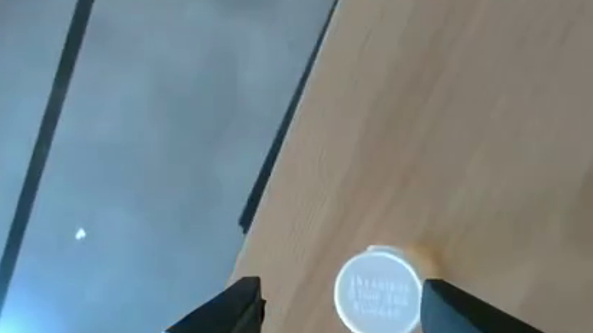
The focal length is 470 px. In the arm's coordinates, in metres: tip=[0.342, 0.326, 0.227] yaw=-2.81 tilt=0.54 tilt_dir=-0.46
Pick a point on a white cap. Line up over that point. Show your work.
White cap: pixel (380, 299)
Going straight down, the gripper lands at: (376, 290)
Offset right in the picture ~ 0.000 m
Offset up in the picture ~ -0.002 m
Picture right, in the arm's axes = (cos(yaw), sin(yaw)) = (cos(-2.81), sin(-2.81)) = (-0.946, -0.326)
Picture up, in the arm's axes = (-sin(yaw), cos(yaw)) = (0.326, -0.946)
Move = offset right * picture right + offset up * picture up = 0.000 * (-0.946, -0.326) + (-0.002) * (0.326, -0.946) = (-0.001, 0.002) m
Target = tip + move = (0.342, 0.326) + (-0.001, 0.002) = (0.341, 0.328) m
Length of the move = sqrt((-0.001)**2 + 0.002**2) = 0.002 m
Lined up before the move (within 0.02 m)? 0.002 < 0.02, so yes
